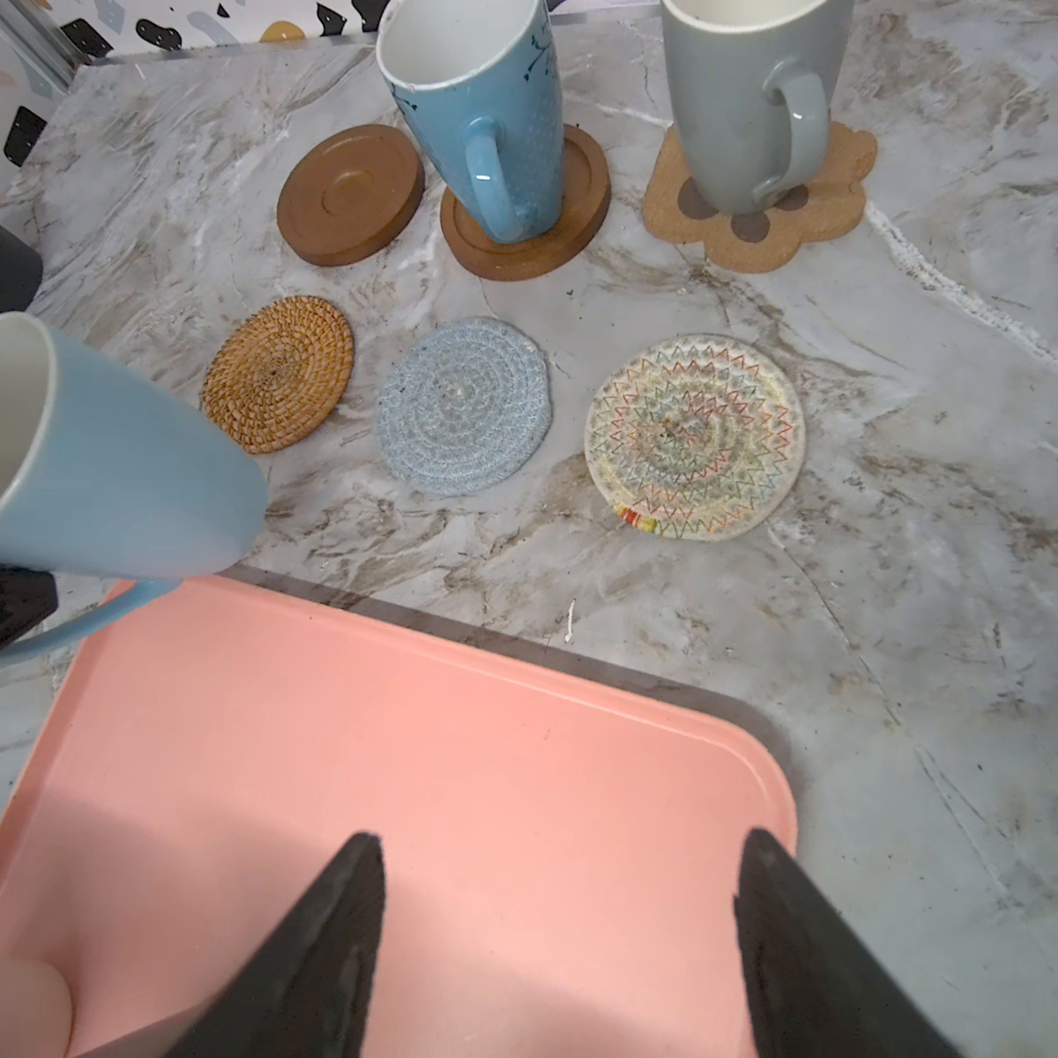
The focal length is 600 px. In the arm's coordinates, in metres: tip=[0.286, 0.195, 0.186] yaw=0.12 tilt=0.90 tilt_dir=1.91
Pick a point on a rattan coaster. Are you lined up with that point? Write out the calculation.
Rattan coaster: at (692, 428)
Going straight down, the gripper lands at: (662, 819)
Offset right in the picture: about 0.029 m
Offset up in the picture: about 0.165 m
Picture right, in the arm's axes = (cos(yaw), sin(yaw)) = (cos(0.12), sin(0.12)) = (0.993, 0.120)
Picture up, in the arm's axes = (-sin(yaw), cos(yaw)) = (-0.120, 0.993)
Move = offset right * picture right + offset up * picture up = 0.029 * (0.993, 0.120) + 0.165 * (-0.120, 0.993) = (0.009, 0.167) m
Goal = tip + move = (0.286, 0.195) + (0.009, 0.167) = (0.295, 0.362) m
Length of the move = sqrt(0.009^2 + 0.167^2) = 0.167 m
Lined up (within 0.02 m)? 0.167 >= 0.02, so no
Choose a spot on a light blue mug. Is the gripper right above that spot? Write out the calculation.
Light blue mug: at (57, 465)
Going straight down, the gripper lands at: (662, 819)
Offset right in the picture: about -0.177 m
Offset up in the picture: about 0.106 m
Picture right, in the arm's axes = (cos(yaw), sin(yaw)) = (cos(0.12), sin(0.12)) = (0.993, 0.120)
Picture up, in the arm's axes = (-sin(yaw), cos(yaw)) = (-0.120, 0.993)
Move = offset right * picture right + offset up * picture up = -0.177 * (0.993, 0.120) + 0.106 * (-0.120, 0.993) = (-0.188, 0.084) m
Goal = tip + move = (0.286, 0.195) + (-0.188, 0.084) = (0.098, 0.279) m
Length of the move = sqrt((-0.188)^2 + 0.084^2) = 0.206 m
Lined up (within 0.02 m)? 0.206 >= 0.02, so no
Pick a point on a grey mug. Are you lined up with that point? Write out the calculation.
Grey mug: at (751, 53)
Going straight down, the gripper lands at: (662, 819)
Offset right in the picture: about 0.067 m
Offset up in the picture: about 0.264 m
Picture right, in the arm's axes = (cos(yaw), sin(yaw)) = (cos(0.12), sin(0.12)) = (0.993, 0.120)
Picture up, in the arm's axes = (-sin(yaw), cos(yaw)) = (-0.120, 0.993)
Move = offset right * picture right + offset up * picture up = 0.067 * (0.993, 0.120) + 0.264 * (-0.120, 0.993) = (0.035, 0.270) m
Goal = tip + move = (0.286, 0.195) + (0.035, 0.270) = (0.321, 0.465) m
Length of the move = sqrt(0.035^2 + 0.270^2) = 0.272 m
Lined up (within 0.02 m)? 0.272 >= 0.02, so no
